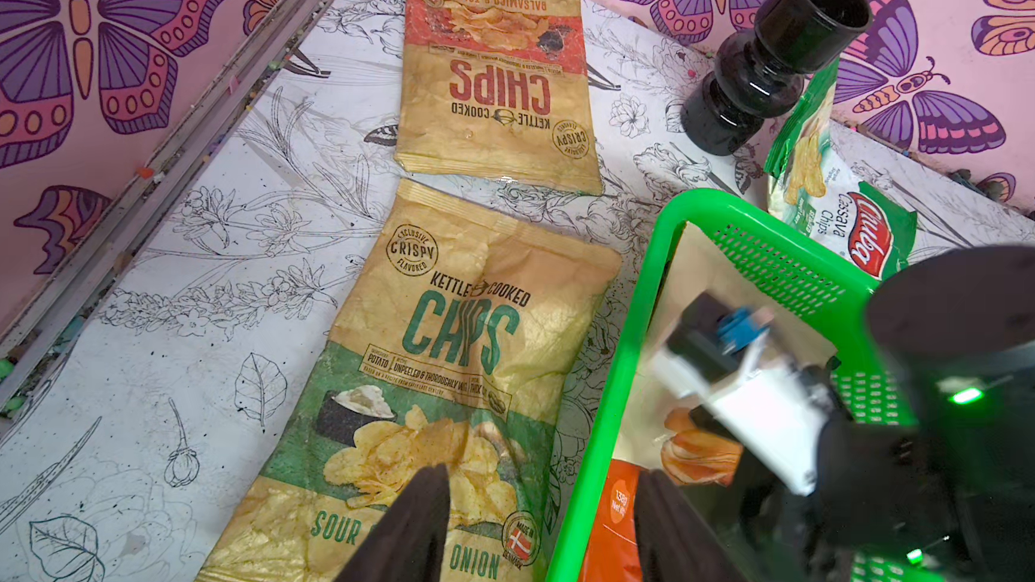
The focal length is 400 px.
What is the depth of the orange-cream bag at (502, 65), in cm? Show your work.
Actual span ≈ 20.5 cm
Opposite edges: (403, 59), (585, 71)
Span in pixels = √((585 - 403)² + (71 - 59)²) = 182 px
Depth = focal length · actual span / span in pixels = 400 · 20.5 / 182 = 45.1 cm
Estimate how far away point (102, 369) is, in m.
0.27
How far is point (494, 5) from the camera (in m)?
0.49
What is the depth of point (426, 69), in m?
0.41
